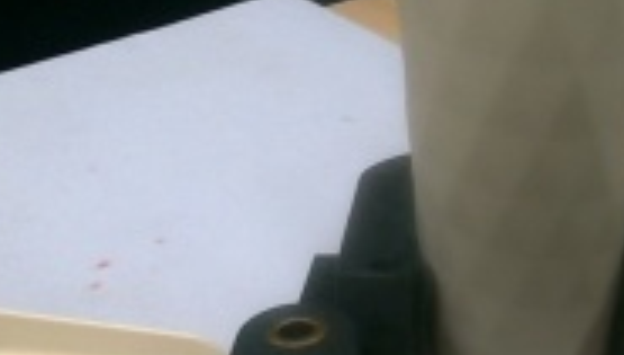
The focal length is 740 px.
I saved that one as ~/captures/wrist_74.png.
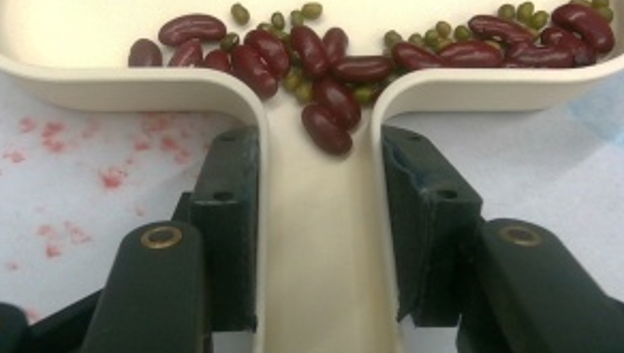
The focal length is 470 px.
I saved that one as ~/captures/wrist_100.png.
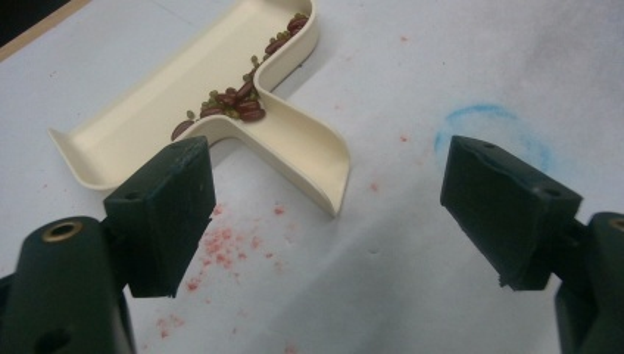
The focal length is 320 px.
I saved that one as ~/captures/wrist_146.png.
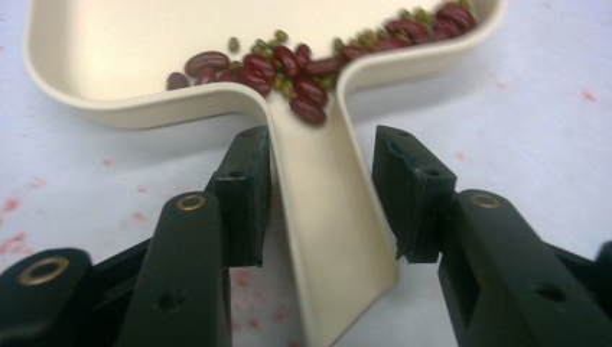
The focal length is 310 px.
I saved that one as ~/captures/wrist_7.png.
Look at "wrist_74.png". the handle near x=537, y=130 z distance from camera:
64 mm
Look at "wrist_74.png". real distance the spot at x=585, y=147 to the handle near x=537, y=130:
5 mm
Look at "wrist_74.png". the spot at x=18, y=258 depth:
316 mm
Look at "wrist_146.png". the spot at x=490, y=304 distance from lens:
114 mm
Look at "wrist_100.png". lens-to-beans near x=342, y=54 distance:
115 mm
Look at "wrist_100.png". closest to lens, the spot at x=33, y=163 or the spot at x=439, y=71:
the spot at x=439, y=71
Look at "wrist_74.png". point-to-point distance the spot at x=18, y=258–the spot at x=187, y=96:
140 mm
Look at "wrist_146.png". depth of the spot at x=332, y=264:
135 mm
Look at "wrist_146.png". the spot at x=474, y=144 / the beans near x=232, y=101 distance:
141 mm
